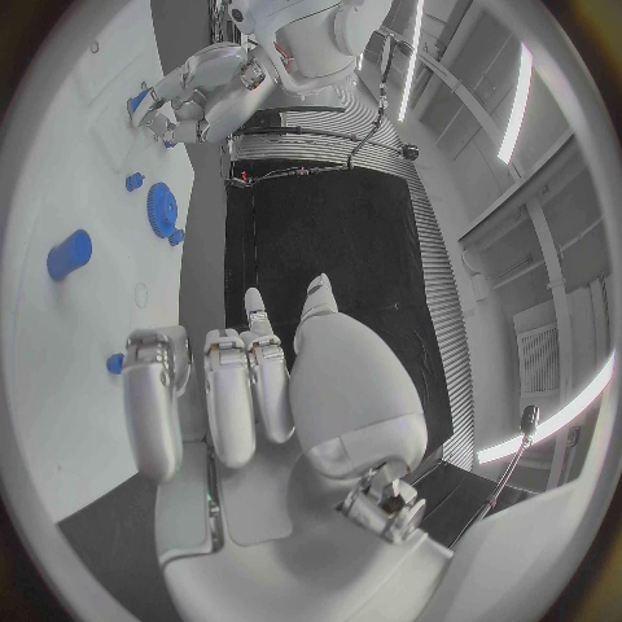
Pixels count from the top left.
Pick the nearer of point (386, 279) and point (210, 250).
Point (210, 250).

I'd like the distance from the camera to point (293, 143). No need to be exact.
100 centimetres.

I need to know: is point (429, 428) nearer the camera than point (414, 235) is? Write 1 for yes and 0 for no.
1

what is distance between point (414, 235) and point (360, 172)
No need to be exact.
55 centimetres.

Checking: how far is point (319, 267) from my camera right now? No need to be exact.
94 centimetres.

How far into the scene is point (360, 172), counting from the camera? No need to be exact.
107 centimetres.

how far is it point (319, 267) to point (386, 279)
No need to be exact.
45 centimetres.

